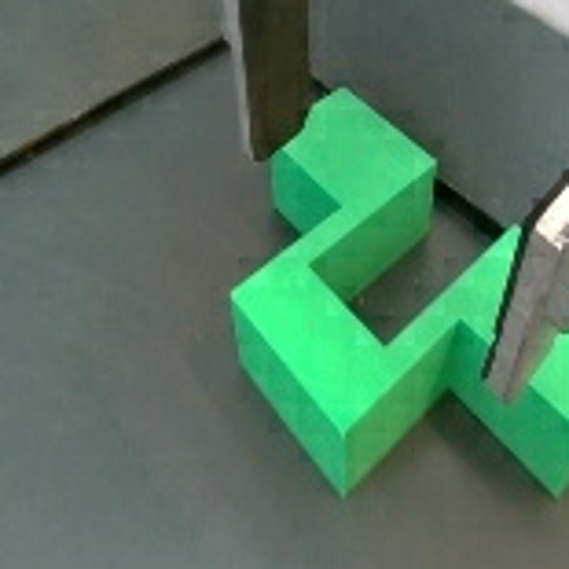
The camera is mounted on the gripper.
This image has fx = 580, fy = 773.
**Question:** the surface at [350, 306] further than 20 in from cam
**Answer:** no

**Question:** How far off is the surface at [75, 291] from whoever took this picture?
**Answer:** 10.2 in from the camera.

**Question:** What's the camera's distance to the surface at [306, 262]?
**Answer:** The camera is 8.4 in from the surface at [306, 262].

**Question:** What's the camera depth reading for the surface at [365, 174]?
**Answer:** 9.5 in.

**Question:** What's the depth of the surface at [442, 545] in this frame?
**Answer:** 7.1 in or so.

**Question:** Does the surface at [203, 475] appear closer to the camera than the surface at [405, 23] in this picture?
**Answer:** yes

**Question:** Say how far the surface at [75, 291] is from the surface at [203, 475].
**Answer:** Around 3.7 in.

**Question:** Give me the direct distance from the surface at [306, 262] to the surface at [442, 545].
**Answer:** My estimate is 3.5 in.

